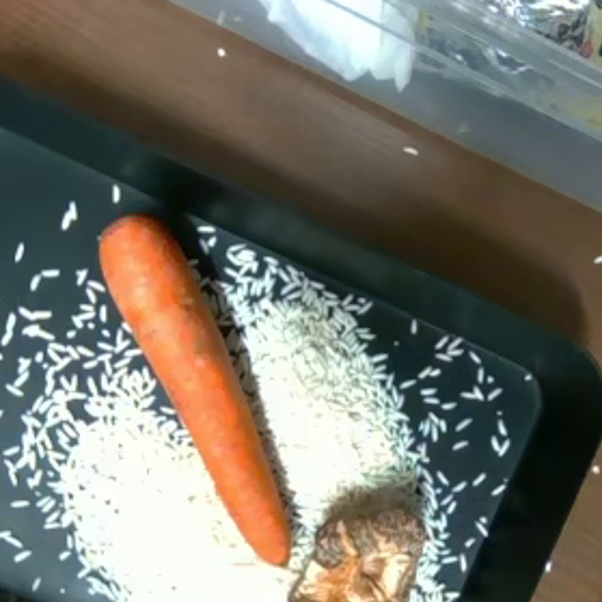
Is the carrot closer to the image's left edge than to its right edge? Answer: yes
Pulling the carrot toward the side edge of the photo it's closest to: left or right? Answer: left
